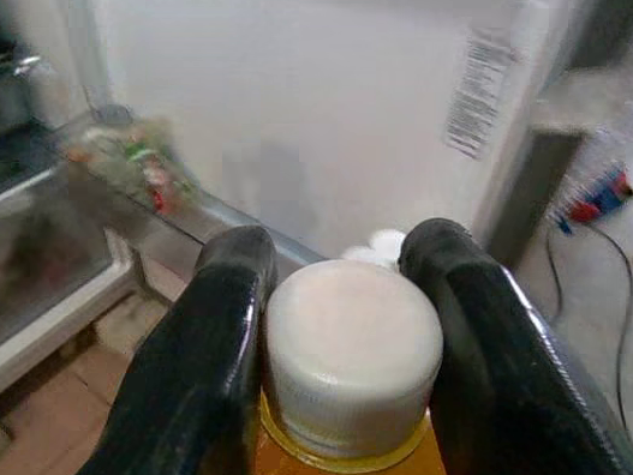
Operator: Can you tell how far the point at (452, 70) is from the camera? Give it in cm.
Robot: Approximately 34 centimeters.
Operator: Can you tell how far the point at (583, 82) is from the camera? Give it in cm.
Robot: Approximately 30 centimeters.
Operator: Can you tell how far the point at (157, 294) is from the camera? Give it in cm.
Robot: Approximately 95 centimeters.
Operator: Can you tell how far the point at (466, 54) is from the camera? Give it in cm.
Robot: Approximately 33 centimeters.
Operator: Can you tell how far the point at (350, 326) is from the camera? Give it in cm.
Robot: Approximately 7 centimeters.
